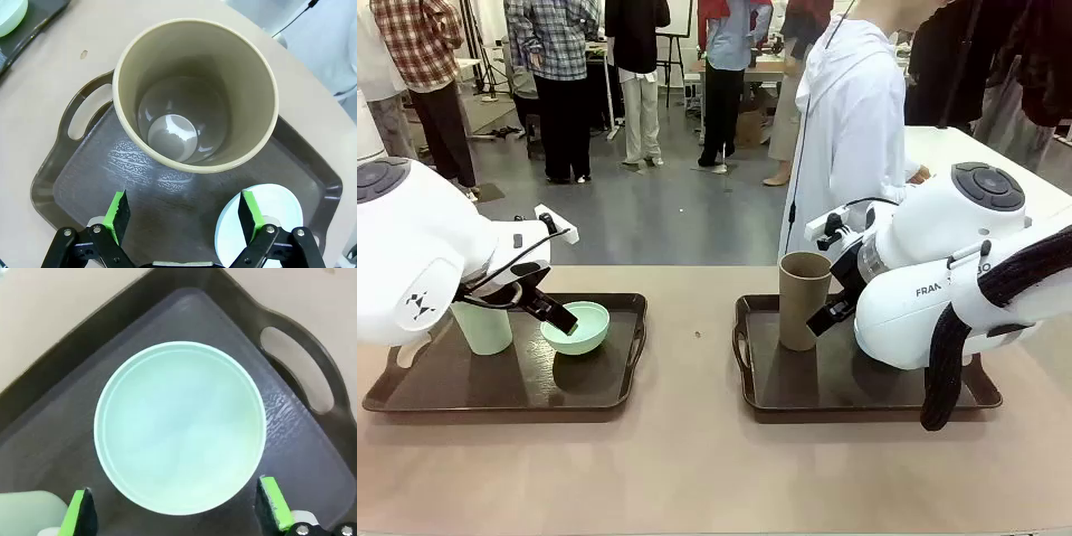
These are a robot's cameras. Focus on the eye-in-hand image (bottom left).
Which is closer to the camera if you compare pixel (343, 400) and pixel (11, 456)?
Answer:
pixel (343, 400)
Which is closer to the camera if you compare pixel (316, 386) and pixel (40, 297)?
Answer:
pixel (316, 386)
Quick check: how far is pixel (40, 297) from pixel (343, 400)? (in cm)
Answer:
30.6
Give me the range from the camera to pixel (218, 329). (in cm)
Answer:
25.2
